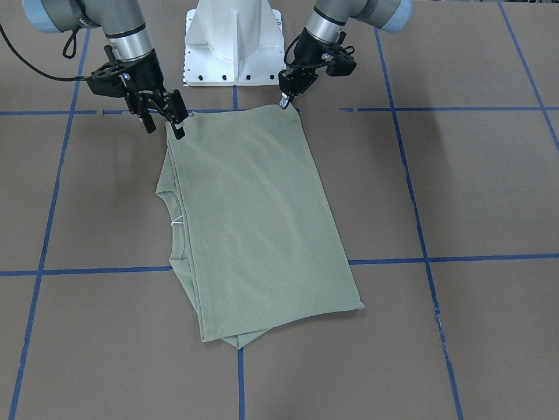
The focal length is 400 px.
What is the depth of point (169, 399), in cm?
72.4
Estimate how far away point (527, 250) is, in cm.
87.9
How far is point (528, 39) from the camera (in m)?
1.141
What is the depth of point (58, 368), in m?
0.737
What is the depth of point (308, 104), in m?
1.019
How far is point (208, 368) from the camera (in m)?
0.751
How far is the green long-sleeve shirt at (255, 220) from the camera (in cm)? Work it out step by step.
Actual size ~ 33.1 cm
Opposite edges: (183, 244), (327, 197)
Apparent size = sqrt((327 - 183)**2 + (244 - 197)**2) = 151 px
Distance = focal length * actual size / apparent size = 400 * 33.1 / 151 = 87.7 cm
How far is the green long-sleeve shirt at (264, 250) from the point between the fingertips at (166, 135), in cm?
32.4
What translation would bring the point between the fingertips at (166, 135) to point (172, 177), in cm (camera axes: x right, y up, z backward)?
0.4, -8.8, -3.8
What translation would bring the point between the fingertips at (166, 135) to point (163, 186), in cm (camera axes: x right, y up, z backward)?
-1.5, -10.8, -2.9
